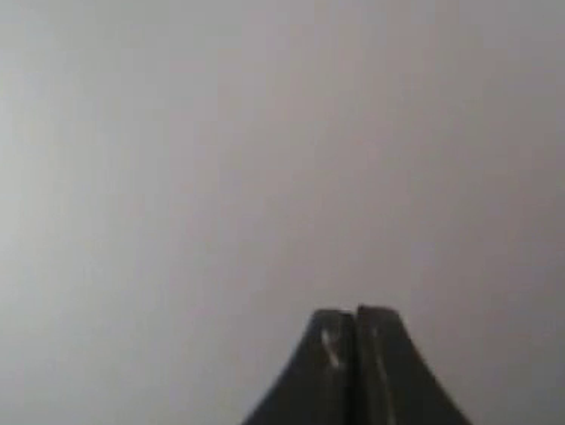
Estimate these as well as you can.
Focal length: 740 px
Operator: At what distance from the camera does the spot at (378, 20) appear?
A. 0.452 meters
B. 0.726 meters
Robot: B
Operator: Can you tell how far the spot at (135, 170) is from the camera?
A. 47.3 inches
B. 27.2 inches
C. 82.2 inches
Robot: B
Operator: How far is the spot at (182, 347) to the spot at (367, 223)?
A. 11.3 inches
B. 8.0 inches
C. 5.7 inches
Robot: B
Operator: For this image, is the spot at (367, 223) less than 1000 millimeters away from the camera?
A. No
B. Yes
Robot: B
